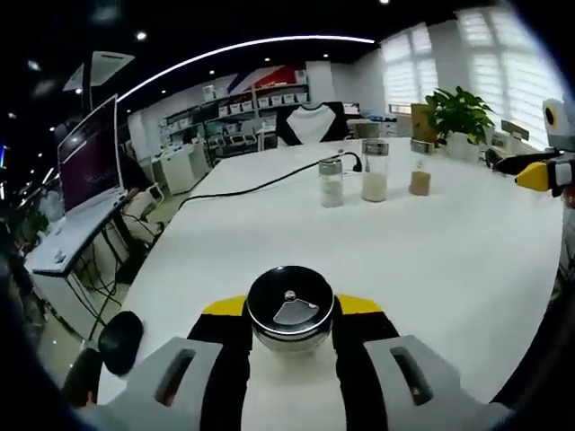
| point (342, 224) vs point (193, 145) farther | point (193, 145) |
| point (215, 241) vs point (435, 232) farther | point (215, 241) |
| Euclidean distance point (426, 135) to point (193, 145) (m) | 3.829 |
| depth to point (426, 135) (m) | 0.786 |
